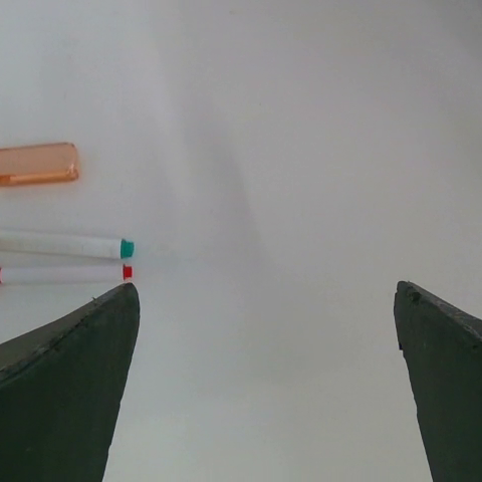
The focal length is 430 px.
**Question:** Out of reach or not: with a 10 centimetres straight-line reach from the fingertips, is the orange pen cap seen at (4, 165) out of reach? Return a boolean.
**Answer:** True

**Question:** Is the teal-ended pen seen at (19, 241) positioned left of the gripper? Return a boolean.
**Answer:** True

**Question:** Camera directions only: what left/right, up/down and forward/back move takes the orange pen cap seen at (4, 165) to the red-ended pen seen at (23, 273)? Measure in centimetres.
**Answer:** Right: 2.4 centimetres, down: 6.6 centimetres, back: 2.0 centimetres

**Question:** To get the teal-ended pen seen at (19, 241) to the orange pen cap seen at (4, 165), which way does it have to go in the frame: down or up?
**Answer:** Up

